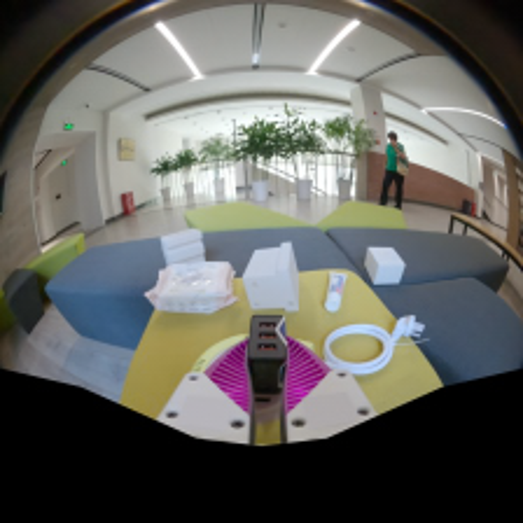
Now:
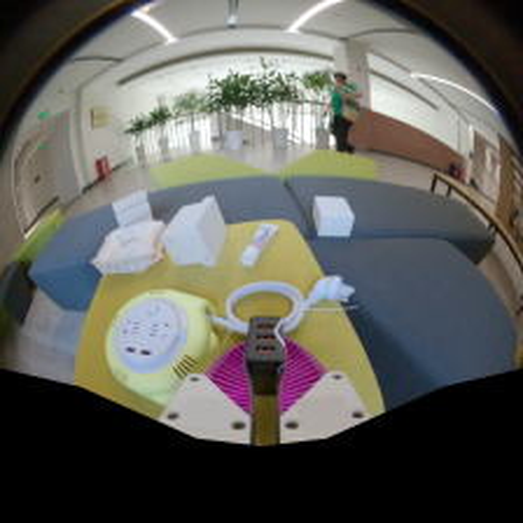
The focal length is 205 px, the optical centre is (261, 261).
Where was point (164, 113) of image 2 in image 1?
[190, 156]
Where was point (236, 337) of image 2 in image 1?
hidden
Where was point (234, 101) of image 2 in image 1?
[260, 150]
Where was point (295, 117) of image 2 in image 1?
[317, 168]
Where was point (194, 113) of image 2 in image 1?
[220, 160]
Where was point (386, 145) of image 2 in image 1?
[403, 192]
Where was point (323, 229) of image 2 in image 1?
[379, 277]
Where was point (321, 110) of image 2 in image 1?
[341, 160]
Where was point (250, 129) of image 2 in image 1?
[275, 180]
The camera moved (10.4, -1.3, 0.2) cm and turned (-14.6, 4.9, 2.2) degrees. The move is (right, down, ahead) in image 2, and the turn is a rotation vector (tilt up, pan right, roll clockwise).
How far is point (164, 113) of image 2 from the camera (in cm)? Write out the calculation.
In image 1: (190, 156)
Lens distortion: too large to triangulate
Depth ≈ 401.0 cm
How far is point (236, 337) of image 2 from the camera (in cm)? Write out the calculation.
In image 1: hidden, so can't triangulate
Depth ≈ 22.6 cm
